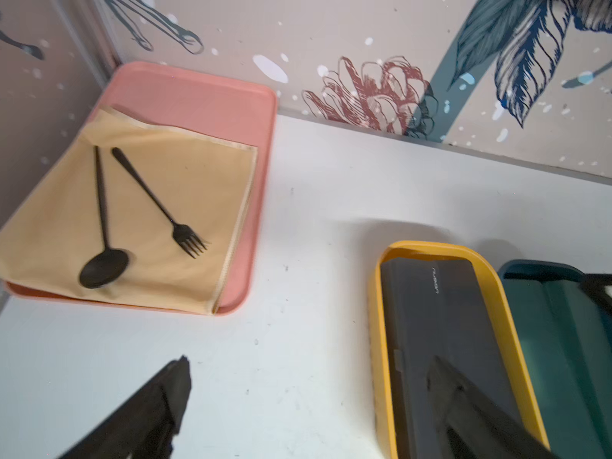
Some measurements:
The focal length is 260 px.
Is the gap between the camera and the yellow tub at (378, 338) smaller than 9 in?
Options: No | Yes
No
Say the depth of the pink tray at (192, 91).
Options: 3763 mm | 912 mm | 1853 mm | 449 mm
449 mm
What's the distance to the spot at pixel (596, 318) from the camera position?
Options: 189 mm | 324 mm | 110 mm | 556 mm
324 mm
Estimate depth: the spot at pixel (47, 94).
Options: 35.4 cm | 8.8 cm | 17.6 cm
35.4 cm
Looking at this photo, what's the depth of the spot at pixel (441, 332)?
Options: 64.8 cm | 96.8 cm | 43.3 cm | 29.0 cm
29.0 cm
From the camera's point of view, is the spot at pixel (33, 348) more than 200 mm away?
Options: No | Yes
Yes
